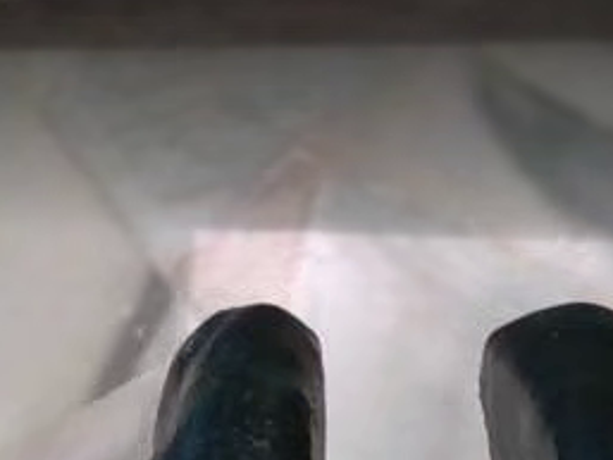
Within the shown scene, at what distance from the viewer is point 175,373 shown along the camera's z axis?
9.3 centimetres

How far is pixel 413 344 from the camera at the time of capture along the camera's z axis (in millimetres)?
648

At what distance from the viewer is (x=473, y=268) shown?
0.653 meters

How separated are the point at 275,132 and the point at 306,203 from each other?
0.193 feet

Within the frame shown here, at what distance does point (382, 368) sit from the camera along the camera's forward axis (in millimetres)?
648

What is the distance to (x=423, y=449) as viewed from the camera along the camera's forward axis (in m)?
0.630

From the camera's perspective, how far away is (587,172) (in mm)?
655

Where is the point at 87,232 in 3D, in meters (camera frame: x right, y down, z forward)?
(-0.162, 0.002, 0.723)

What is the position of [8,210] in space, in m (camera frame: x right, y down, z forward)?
(-0.229, -0.014, 0.750)

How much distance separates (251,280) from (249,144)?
0.100 meters

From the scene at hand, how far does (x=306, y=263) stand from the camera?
2.213 ft

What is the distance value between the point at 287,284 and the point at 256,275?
0.024 m

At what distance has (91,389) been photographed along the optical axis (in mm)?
685

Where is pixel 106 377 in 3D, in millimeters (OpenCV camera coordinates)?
(-142, 106, 685)

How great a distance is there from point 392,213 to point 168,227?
16.4 centimetres

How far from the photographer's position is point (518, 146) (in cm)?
66.7
